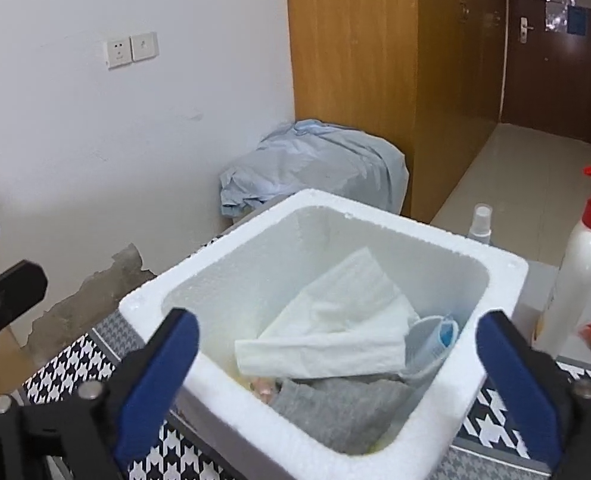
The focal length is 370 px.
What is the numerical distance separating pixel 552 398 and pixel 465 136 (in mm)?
2326

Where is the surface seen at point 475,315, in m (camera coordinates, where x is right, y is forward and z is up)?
(0.088, 0.163, -0.039)

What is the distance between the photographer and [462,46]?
1.565 m

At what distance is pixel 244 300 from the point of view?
25.3 cm

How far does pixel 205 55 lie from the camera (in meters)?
1.149

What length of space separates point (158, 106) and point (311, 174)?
0.576m

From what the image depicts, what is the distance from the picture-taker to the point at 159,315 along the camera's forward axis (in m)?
0.185

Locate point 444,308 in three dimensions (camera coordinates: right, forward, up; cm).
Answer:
(9.9, 23.0, -4.8)

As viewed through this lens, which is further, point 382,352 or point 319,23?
point 319,23

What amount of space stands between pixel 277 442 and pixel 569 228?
7.072 feet

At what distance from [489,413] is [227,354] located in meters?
0.228

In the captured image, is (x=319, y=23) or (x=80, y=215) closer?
(x=80, y=215)

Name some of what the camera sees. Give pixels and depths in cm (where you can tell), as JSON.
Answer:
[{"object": "grey cloth", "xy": [336, 406], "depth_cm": 20.1}, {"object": "white foam box", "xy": [446, 373], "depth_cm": 13.8}, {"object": "houndstooth table cover", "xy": [192, 478], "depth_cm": 24.8}, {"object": "small spray bottle", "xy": [479, 221], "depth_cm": 30.5}, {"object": "plastic cup", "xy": [435, 334], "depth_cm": 20.7}, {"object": "white cloth", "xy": [336, 329]}]

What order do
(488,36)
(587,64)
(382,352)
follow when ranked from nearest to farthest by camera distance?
(382,352) → (488,36) → (587,64)

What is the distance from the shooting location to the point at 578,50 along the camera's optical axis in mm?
2276

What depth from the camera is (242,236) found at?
0.244 metres

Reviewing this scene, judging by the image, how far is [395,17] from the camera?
1109 mm

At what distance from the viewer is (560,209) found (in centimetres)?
180.4
